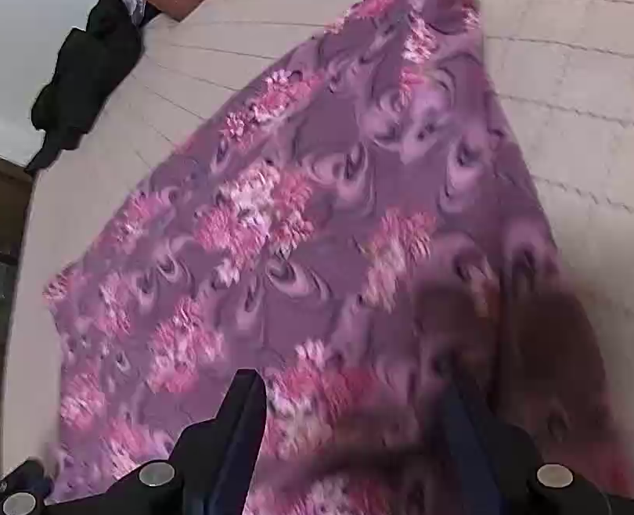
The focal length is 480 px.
(1) Distance of the spot at 582,70 from the lens? A rough figure will do. Reply in plain English.
Solution: 0.17 metres.
(2) How far from the spot at 347,189 is the spot at 616,14? A rough figure will do. Reply in plain English.
Solution: Somewhere around 0.15 metres.
(3) Can you tell me whether the spot at 616,14 or the spot at 160,417 is closer to the camera? Reply in plain English.
Solution: The spot at 616,14 is closest.
(4) what's the real distance the spot at 582,70 to the spot at 160,417
A rough figure will do. Reply in plain English.
Solution: Approximately 0.27 metres.
(5) What's the range from the camera to the spot at 292,487? A rough figure will do. Reply in plain English.
Solution: 0.18 metres, roughly.
